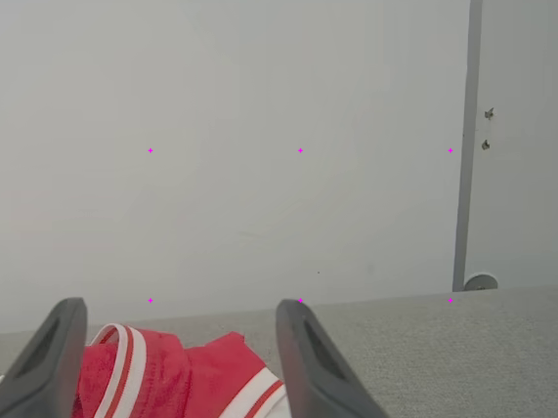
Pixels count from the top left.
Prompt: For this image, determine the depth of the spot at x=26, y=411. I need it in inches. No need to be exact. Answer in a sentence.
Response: The distance between the lens and the spot at x=26, y=411 is 3 in.

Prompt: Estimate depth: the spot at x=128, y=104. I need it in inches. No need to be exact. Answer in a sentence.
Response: The spot at x=128, y=104 sits 20 in from the camera.

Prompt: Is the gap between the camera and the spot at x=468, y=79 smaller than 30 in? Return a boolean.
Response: True

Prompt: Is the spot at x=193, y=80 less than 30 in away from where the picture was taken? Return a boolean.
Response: True

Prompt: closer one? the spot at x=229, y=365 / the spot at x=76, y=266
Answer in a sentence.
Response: Depth-wise, of the spot at x=229, y=365 and the spot at x=76, y=266, the nearer is the spot at x=229, y=365.

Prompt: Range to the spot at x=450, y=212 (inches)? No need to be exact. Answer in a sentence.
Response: The camera sees the spot at x=450, y=212 at a depth of 24 in.

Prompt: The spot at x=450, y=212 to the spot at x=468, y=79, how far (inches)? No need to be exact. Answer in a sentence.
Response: Between the spot at x=450, y=212 and the spot at x=468, y=79, the distance is 6 in.

